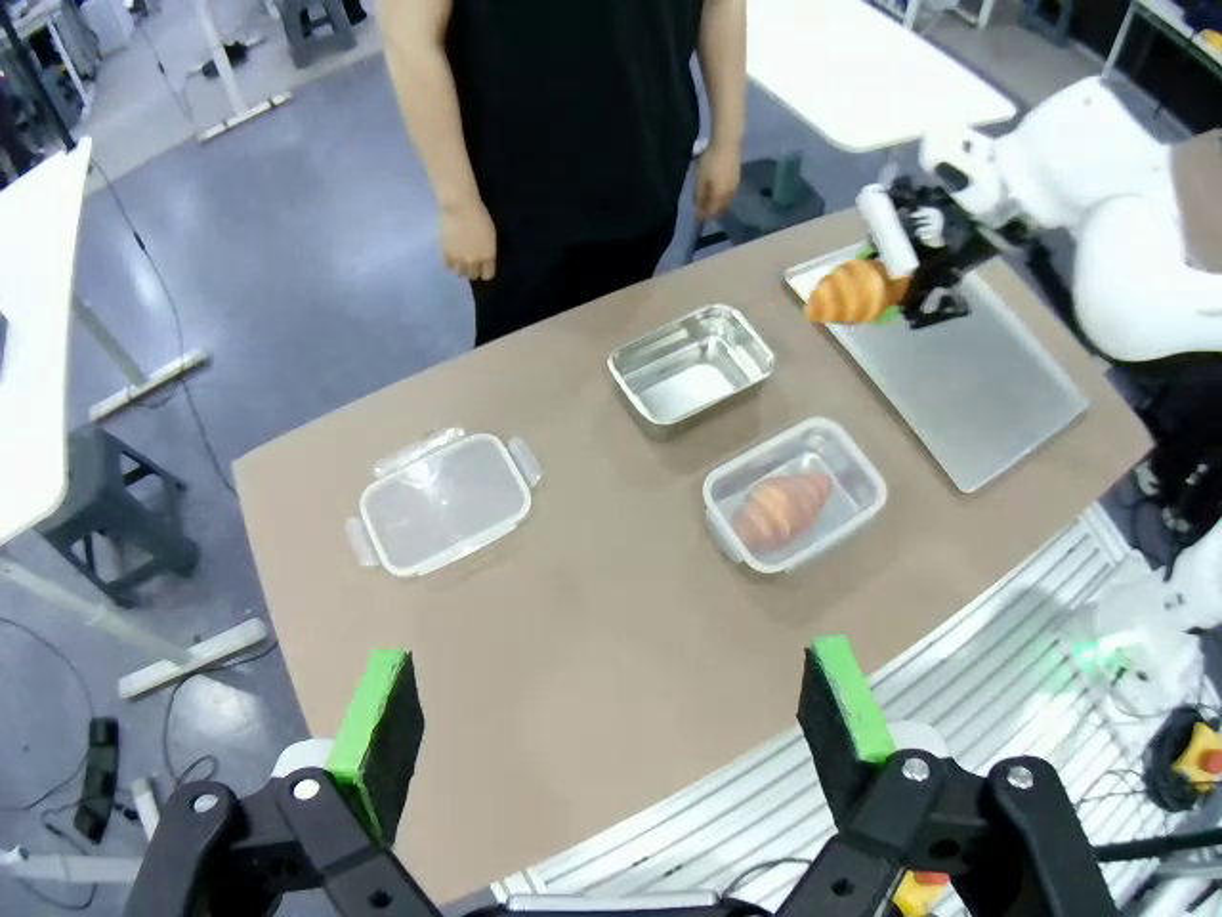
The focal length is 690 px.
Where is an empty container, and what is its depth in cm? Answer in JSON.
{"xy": [692, 365], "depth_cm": 88.7}
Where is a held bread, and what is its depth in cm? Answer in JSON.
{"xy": [850, 291], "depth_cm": 62.3}
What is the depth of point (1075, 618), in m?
0.840
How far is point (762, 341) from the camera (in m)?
0.904
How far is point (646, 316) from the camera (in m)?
0.923
